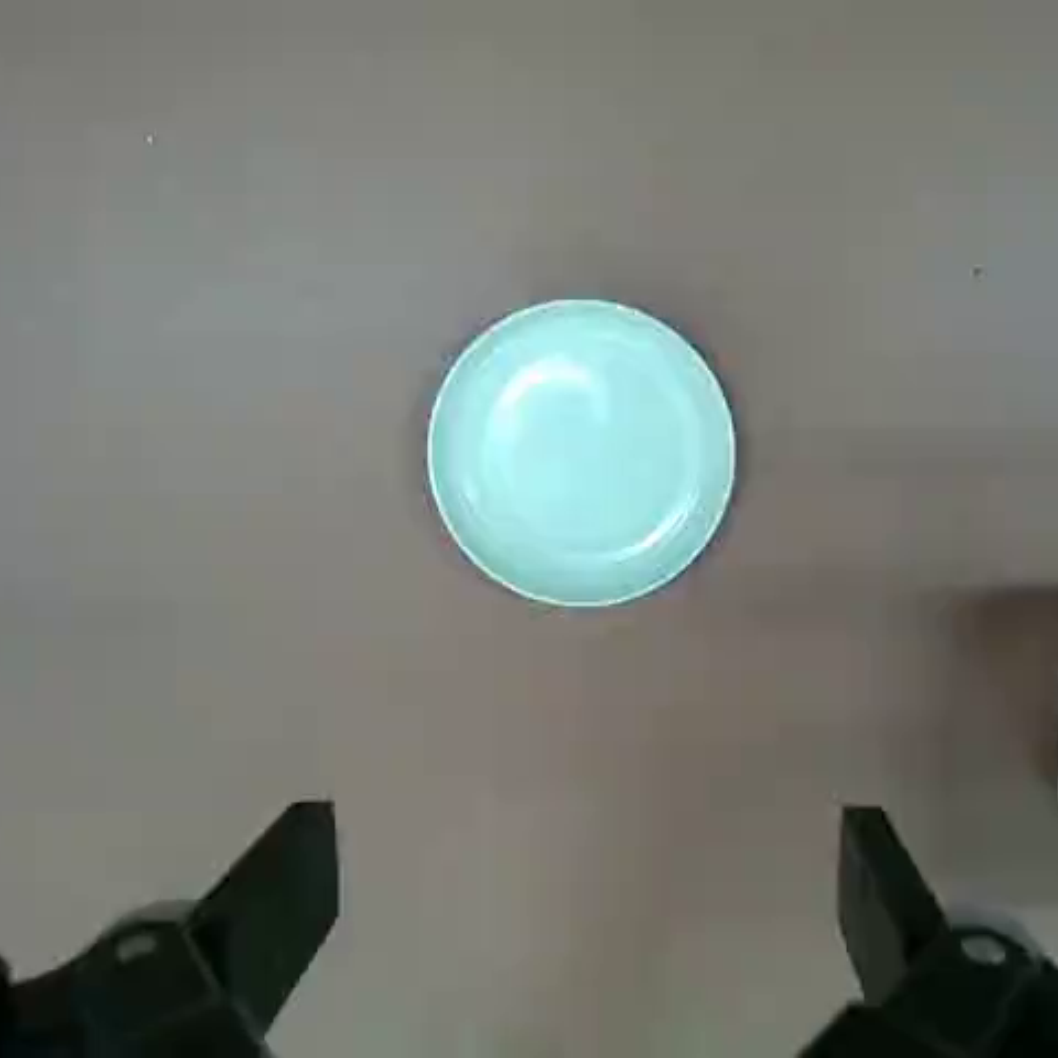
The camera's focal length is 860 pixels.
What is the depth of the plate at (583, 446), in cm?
56.1
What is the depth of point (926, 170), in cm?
54.7
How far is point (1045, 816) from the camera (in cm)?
63.4
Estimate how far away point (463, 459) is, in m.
0.564
